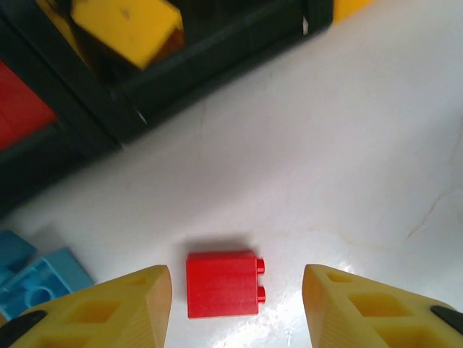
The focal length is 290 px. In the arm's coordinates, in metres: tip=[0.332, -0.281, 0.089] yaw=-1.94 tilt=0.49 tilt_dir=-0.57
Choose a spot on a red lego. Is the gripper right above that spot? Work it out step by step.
Red lego: pixel (222, 286)
Going straight down, the gripper lands at: (223, 237)
Error right in the image ≈ -0.002 m
Error up in the image ≈ -0.023 m
Image right, in the arm's axes = (cos(yaw), sin(yaw)) = (cos(-1.94), sin(-1.94)) = (-0.361, -0.933)
Image up, in the arm's axes = (-sin(yaw), cos(yaw)) = (0.933, -0.361)
Move = error right · image right + error up · image up = -0.002 · (-0.361, -0.933) + (-0.023) · (0.933, -0.361) = (-0.021, 0.010) m
Target = tip + move = (0.332, -0.281) + (-0.021, 0.010) = (0.311, -0.271) m
Distance to move = √((-0.021)² + 0.010²) = 0.023 m
Lined up (within 0.02 m)? 0.023 ≥ 0.02, so no
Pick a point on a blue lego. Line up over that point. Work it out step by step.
Blue lego: pixel (55, 275)
Going straight down, the gripper lands at: (223, 237)
Error right in the image ≈ -0.086 m
Error up in the image ≈ -0.014 m
Image right, in the arm's axes = (cos(yaw), sin(yaw)) = (cos(-1.94), sin(-1.94)) = (-0.361, -0.933)
Image up, in the arm's axes = (-sin(yaw), cos(yaw)) = (0.933, -0.361)
Move = error right · image right + error up · image up = -0.086 · (-0.361, -0.933) + (-0.014) · (0.933, -0.361) = (0.018, 0.085) m
Target = tip + move = (0.332, -0.281) + (0.018, 0.085) = (0.350, -0.196) m
Distance to move = √(0.018² + 0.085²) = 0.087 m
Lined up before the move (within 0.02 m)? 0.087 ≥ 0.02, so no
